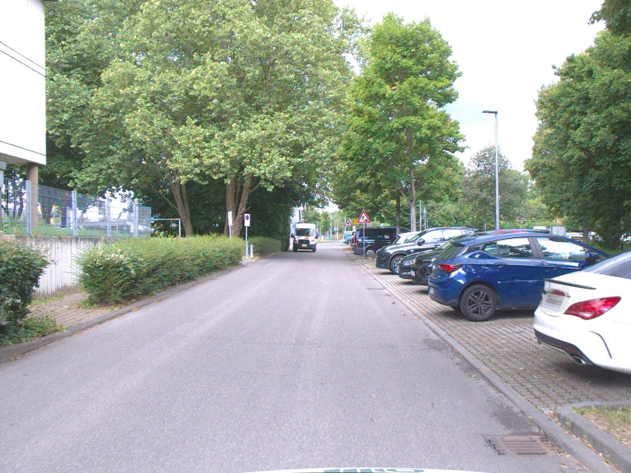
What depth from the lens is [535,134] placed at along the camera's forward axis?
57873mm

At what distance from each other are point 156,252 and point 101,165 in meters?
29.5

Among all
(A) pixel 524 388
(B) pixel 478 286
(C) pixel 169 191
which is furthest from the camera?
(C) pixel 169 191

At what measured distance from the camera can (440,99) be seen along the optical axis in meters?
28.6

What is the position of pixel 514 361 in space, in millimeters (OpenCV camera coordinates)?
(2403, 1444, 7633)

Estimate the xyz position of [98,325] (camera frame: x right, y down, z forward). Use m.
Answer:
(-3.64, 1.43, 10.86)

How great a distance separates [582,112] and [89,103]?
97.2ft

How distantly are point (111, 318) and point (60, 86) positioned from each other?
1271 inches

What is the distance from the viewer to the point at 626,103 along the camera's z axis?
22.9m

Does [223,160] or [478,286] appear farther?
[223,160]

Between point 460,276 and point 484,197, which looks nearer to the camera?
point 460,276

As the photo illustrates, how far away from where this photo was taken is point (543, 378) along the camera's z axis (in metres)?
6.76

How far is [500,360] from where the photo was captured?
777 centimetres

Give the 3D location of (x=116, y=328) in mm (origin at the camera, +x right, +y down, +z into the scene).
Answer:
(-3284, 1450, 10693)

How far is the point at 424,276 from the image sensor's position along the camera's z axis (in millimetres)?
16225

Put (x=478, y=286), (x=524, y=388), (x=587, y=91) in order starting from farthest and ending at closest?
(x=587, y=91) → (x=478, y=286) → (x=524, y=388)

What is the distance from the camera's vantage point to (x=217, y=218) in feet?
157

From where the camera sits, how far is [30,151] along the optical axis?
67.1 feet

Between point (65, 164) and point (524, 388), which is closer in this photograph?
point (524, 388)

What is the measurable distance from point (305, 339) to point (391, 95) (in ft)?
63.0

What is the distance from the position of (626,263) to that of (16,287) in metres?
7.24

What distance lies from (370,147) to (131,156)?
720 inches

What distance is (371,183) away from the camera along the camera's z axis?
34397mm
